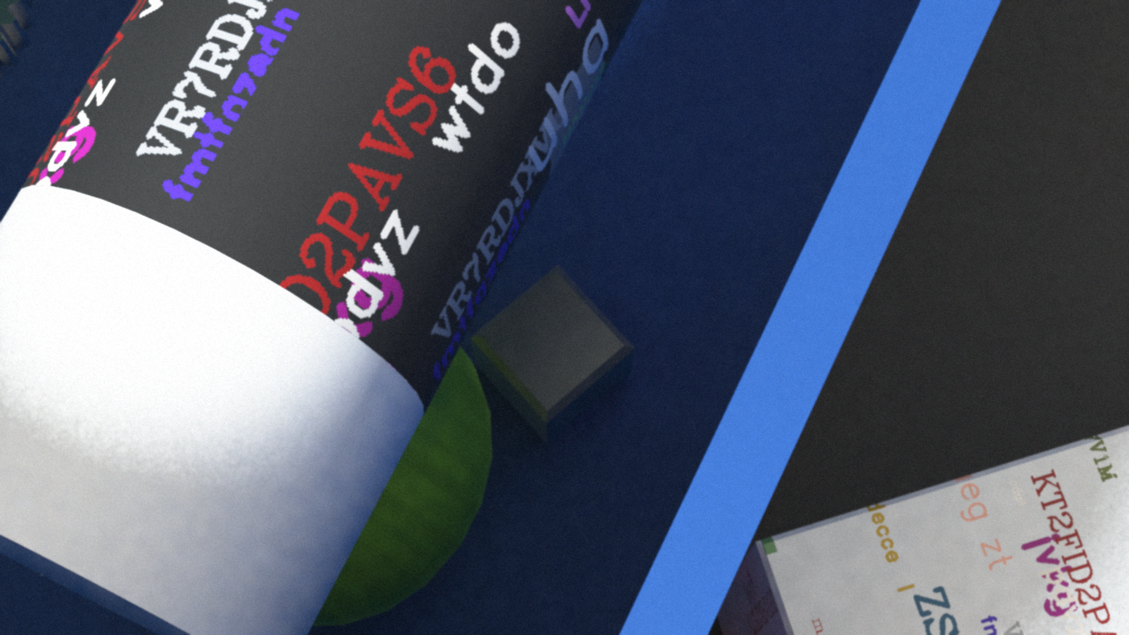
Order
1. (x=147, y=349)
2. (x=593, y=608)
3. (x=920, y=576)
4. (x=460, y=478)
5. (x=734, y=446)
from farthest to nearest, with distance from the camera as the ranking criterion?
(x=593, y=608) → (x=460, y=478) → (x=920, y=576) → (x=147, y=349) → (x=734, y=446)

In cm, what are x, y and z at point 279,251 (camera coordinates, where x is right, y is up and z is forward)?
(-3.4, 0.8, 22.1)

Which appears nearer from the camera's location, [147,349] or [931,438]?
[147,349]

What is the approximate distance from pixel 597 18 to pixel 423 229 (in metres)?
0.041

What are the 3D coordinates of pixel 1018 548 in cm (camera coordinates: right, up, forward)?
(6.3, -3.2, 26.0)

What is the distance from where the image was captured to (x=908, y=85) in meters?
0.176

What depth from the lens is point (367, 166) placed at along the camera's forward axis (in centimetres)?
22.6

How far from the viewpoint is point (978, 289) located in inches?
13.71

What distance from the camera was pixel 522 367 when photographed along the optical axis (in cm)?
32.0

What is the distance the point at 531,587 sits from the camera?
33.0 cm

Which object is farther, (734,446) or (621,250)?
(621,250)

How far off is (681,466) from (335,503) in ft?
0.386

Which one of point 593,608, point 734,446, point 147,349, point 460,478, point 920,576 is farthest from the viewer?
point 593,608

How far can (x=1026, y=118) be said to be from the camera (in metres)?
0.358

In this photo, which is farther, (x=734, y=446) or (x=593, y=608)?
(x=593, y=608)

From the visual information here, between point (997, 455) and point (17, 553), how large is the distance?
18.1cm

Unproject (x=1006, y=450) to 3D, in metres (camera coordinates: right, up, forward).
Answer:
(0.080, -0.024, 0.340)

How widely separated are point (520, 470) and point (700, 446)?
0.107ft

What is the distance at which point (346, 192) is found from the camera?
0.224 metres

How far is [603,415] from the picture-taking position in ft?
1.110

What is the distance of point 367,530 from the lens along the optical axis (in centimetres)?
28.0

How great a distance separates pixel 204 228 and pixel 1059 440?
182 mm

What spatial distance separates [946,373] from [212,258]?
6.63 inches
